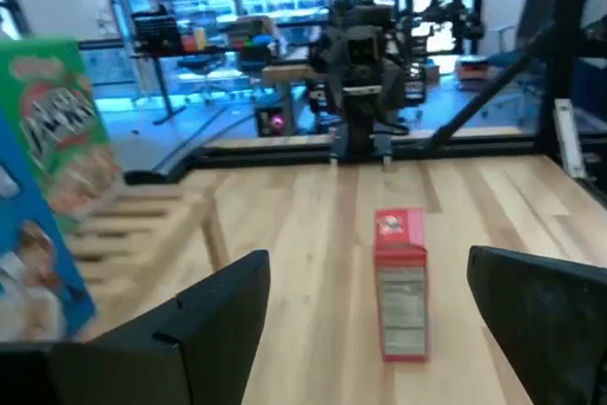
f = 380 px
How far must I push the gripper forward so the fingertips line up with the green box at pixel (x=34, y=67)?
About 16 centimeters

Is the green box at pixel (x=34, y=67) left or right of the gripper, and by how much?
Left: 20 centimeters

